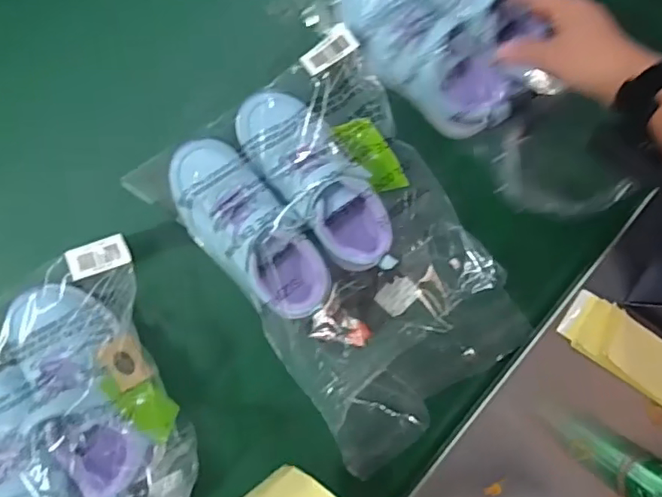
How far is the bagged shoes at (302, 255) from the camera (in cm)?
52.2
